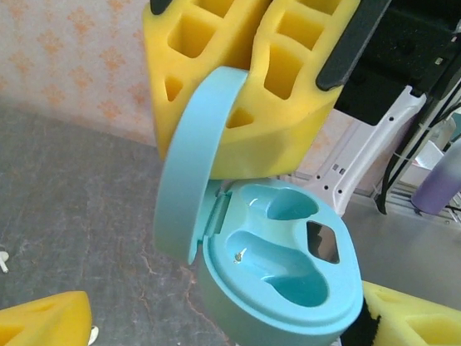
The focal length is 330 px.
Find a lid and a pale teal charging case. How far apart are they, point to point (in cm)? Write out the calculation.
Lid: pixel (179, 227), depth ≈ 6.2 cm
Pale teal charging case: pixel (283, 302), depth ≈ 6.8 cm
Offset in the image plane ≈ 2.7 cm
Depth offset = 6.8 − 6.2 = 0.6 cm
Straight-line distance = √(offset in the image plane² + depth offset²) = √(2.7² + 0.6²) = 2.8 cm
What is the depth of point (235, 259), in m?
0.080
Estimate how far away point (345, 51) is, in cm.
7.5
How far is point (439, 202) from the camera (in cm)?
77.6
